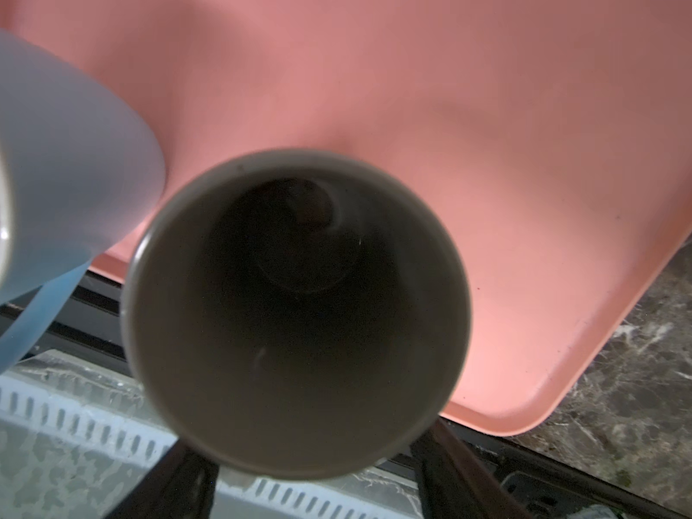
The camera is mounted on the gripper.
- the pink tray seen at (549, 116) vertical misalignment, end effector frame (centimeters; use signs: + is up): 8
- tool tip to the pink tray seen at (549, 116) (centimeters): 19
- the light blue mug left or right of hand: left
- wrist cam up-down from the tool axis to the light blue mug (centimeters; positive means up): 7
